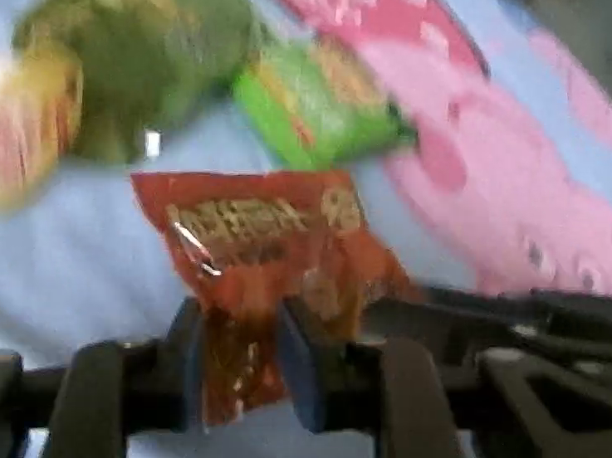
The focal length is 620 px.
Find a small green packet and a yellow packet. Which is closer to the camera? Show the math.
Small green packet: pixel (319, 104), depth ≈ 22.4 cm
Yellow packet: pixel (22, 130), depth ≈ 14.5 cm
Comparison: 14.5 < 22.4
Answer: yellow packet
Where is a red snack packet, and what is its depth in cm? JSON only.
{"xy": [269, 255], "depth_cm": 15.5}
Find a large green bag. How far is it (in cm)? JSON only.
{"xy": [144, 46], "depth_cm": 20.2}
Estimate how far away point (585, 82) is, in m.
0.481
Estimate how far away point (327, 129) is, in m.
0.216
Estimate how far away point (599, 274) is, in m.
0.281
